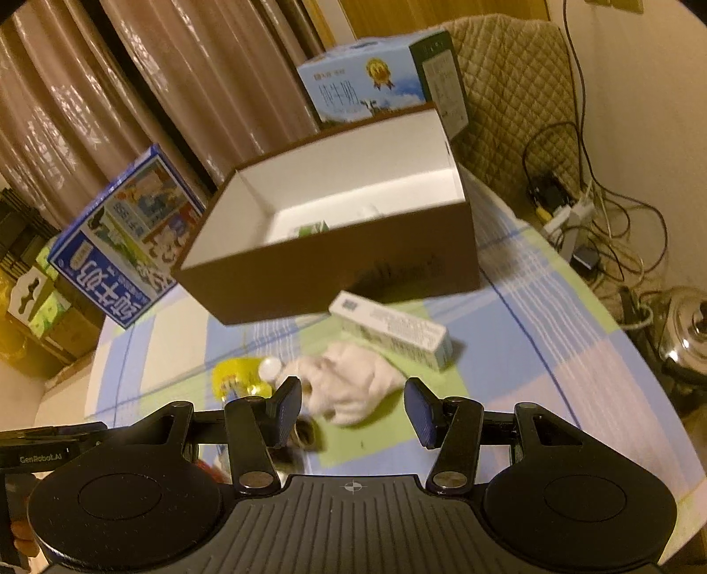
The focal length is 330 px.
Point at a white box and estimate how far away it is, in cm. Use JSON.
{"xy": [423, 341], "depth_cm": 27.9}
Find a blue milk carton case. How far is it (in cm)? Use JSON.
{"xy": [121, 247], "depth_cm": 46.3}
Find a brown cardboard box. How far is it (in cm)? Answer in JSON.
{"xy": [381, 182], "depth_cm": 50.7}
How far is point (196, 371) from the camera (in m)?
0.41
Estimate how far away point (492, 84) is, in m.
0.56
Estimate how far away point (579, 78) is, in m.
0.53
